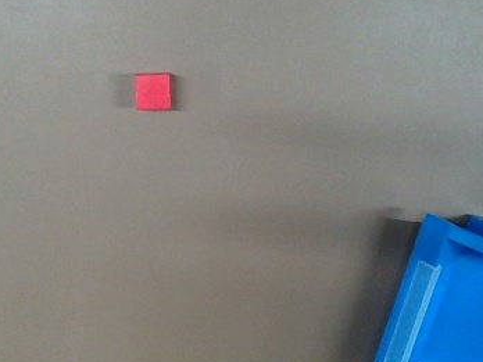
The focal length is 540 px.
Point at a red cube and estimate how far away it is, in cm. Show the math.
Pixel: (151, 85)
Edges: (153, 72), (153, 110)
Span in pixels = 110 − 72 = 38 px
Real span ≈ 3.7 cm
Distance from the camera = focal length × real span / span in pixels = 540 × 3.7 / 38 = 52.6 cm
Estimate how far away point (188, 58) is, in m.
0.550
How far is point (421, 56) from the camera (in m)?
0.544
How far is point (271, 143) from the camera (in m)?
0.573
